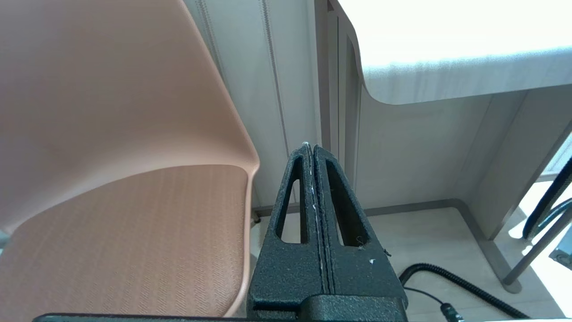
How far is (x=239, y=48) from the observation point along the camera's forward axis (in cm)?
58.8

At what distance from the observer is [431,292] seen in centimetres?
78.2

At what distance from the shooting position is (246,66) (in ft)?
2.02

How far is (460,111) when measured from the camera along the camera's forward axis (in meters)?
0.75

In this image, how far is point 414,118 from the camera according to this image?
0.76 m

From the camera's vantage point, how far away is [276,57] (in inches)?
23.86

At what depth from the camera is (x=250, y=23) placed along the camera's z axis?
55.7 cm
